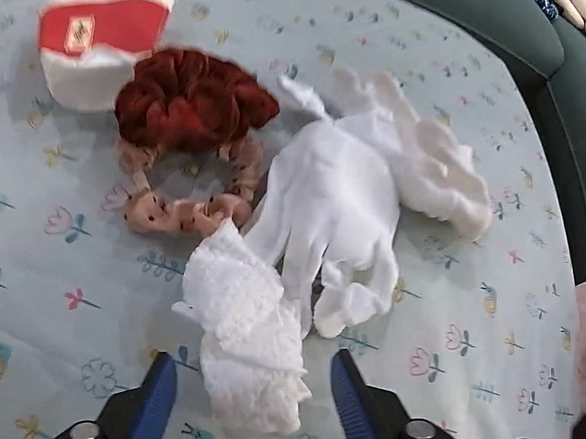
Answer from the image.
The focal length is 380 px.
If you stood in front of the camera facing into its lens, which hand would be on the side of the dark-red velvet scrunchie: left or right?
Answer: right
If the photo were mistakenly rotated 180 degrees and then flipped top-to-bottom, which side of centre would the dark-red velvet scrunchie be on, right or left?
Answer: right
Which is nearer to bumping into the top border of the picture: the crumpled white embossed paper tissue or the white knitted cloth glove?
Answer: the white knitted cloth glove
